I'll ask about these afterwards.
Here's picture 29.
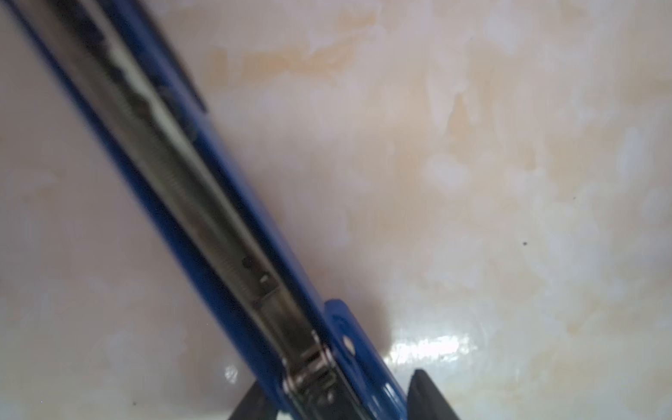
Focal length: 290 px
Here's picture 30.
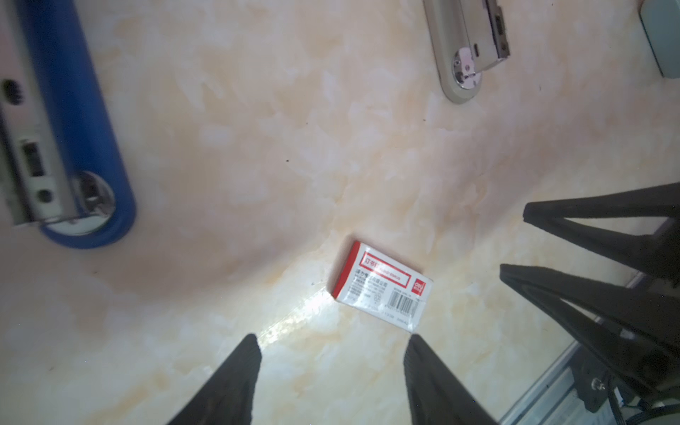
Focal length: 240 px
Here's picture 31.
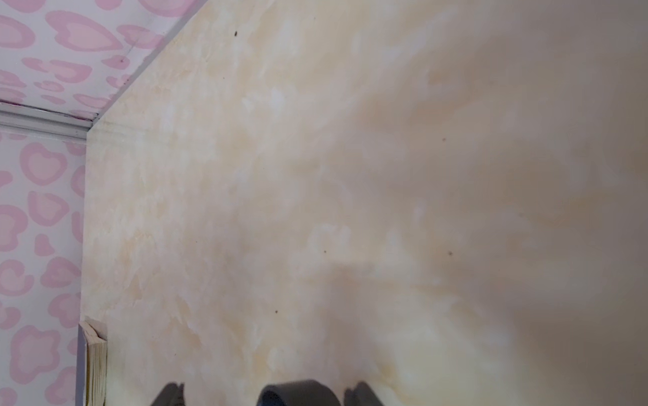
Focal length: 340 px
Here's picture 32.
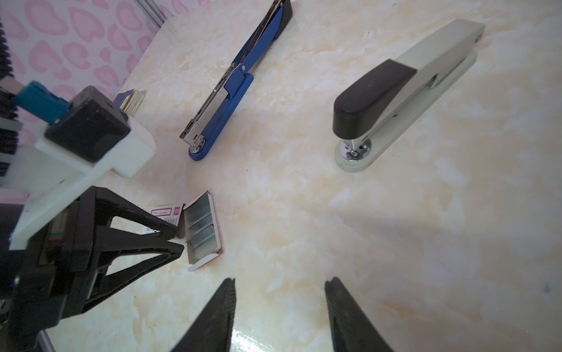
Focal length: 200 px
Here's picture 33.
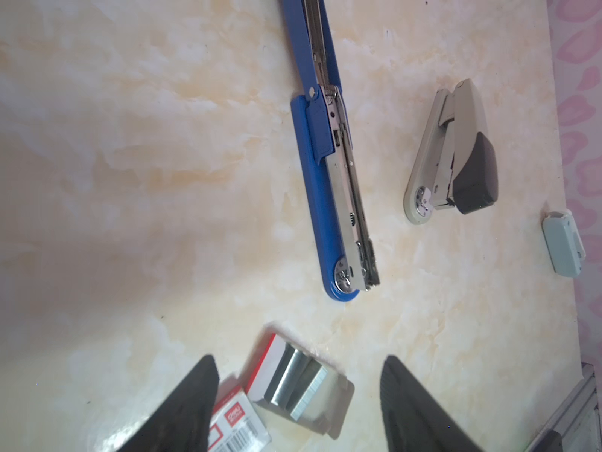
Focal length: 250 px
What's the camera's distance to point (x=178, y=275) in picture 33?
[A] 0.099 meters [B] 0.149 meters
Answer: B
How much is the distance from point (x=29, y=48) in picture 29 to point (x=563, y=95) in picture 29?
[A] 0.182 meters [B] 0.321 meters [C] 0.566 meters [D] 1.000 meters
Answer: A
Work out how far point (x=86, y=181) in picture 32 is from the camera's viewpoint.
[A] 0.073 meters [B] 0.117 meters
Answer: B
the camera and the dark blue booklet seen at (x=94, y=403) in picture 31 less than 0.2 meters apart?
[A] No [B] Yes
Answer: A
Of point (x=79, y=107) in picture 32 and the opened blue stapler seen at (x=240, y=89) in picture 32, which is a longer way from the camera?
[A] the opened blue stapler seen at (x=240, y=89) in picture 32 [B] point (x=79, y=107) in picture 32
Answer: A
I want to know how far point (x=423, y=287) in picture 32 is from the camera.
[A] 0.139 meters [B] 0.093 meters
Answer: A
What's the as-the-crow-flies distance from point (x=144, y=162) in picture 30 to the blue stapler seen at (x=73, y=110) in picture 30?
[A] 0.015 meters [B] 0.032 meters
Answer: B
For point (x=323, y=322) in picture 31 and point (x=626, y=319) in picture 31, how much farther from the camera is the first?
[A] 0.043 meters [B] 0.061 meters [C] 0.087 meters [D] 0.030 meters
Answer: B
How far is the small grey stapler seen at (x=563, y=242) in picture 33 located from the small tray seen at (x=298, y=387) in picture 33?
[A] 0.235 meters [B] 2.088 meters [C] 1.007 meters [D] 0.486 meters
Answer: D
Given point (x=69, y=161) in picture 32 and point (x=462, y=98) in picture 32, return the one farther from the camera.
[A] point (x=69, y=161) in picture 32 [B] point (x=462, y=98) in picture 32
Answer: B
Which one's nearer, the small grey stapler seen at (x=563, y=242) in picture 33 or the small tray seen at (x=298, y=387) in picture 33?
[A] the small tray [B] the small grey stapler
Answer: A
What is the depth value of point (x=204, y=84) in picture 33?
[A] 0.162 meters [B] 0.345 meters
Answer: A
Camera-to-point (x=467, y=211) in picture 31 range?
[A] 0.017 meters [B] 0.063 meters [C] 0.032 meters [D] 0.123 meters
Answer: D
